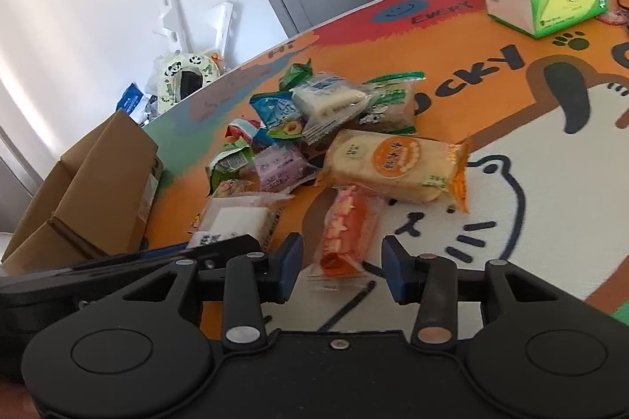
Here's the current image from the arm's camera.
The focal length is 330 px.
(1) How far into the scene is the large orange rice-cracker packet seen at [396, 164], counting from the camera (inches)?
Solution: 7.3
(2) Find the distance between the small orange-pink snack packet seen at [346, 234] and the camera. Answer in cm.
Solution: 16.2
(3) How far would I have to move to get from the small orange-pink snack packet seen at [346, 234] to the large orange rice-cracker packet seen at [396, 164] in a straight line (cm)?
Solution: 5.1
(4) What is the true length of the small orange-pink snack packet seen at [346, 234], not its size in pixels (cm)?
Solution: 5.5
